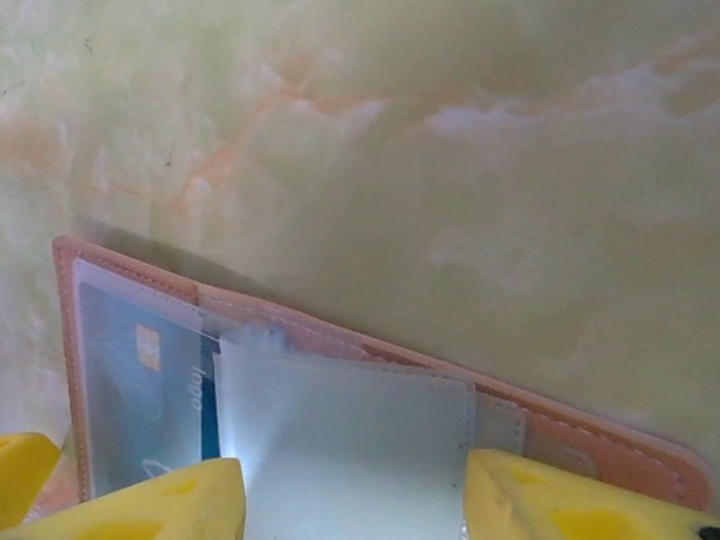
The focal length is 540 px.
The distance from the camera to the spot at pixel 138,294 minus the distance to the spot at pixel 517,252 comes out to 4 centimetres.
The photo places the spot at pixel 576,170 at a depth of 8 centimetres.
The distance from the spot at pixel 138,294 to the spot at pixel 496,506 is 9 centimetres.
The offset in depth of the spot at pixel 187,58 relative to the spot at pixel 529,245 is 3 centimetres.
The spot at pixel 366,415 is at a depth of 10 centimetres.
